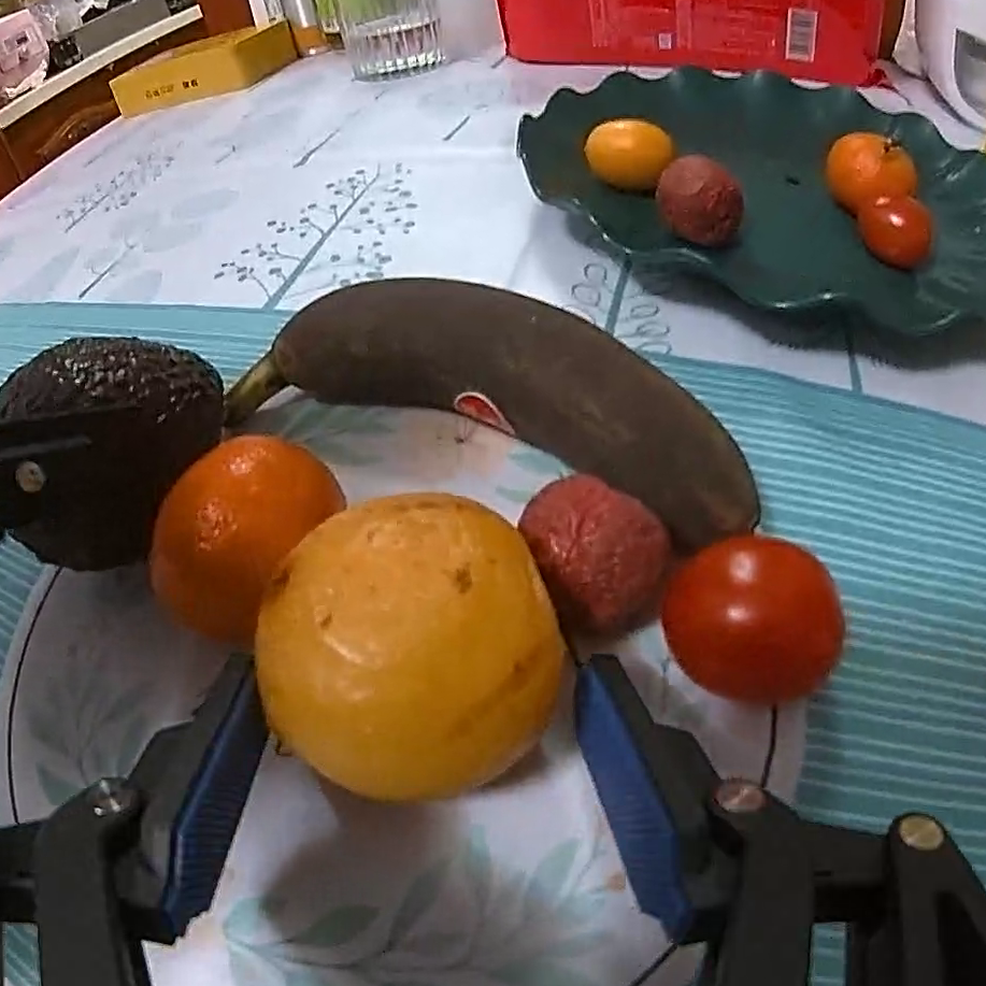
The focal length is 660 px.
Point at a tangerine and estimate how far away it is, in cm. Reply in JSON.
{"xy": [243, 505], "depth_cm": 12.6}
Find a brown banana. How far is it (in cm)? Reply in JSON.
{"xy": [446, 345], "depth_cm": 16.4}
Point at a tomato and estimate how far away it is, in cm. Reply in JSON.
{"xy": [751, 617], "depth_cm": 10.6}
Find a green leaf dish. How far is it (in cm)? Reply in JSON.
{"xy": [798, 253], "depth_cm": 20.1}
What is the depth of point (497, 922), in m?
0.103
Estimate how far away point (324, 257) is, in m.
0.259
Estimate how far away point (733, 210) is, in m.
0.196
